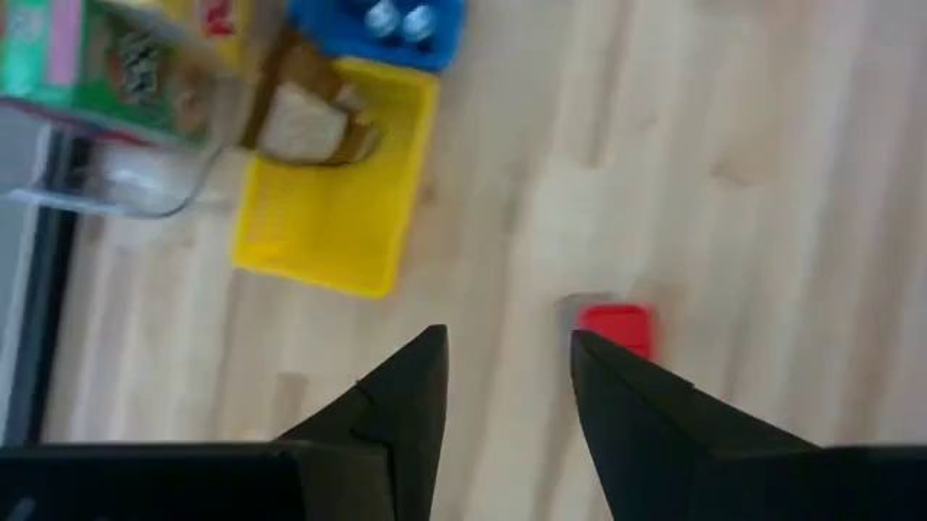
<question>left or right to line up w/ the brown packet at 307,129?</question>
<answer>left</answer>
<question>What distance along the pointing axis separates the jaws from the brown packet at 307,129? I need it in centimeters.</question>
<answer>20.2</answer>
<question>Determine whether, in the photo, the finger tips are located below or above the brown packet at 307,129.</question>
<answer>below</answer>
